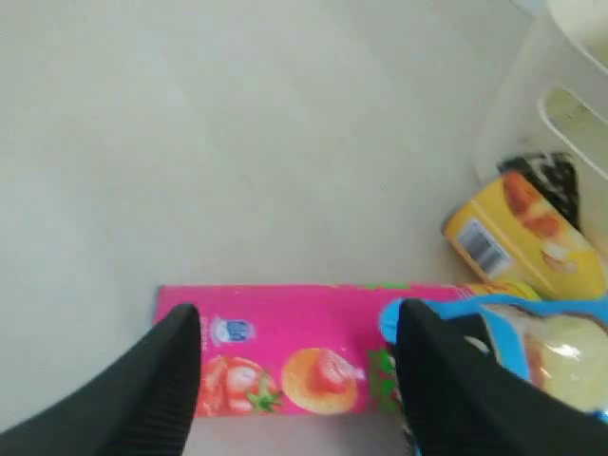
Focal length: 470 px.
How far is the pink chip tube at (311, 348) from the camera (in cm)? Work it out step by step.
True span ≈ 6.5 cm
Endpoints: (311, 284), (312, 413)
Apparent span = sqrt((312 - 311)^2 + (413 - 284)^2) = 129 px
Distance = focal length * true span / apparent span = 470 * 6.5 / 129 = 23.7 cm
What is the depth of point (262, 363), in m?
0.228
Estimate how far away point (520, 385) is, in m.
0.078
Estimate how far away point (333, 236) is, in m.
0.345
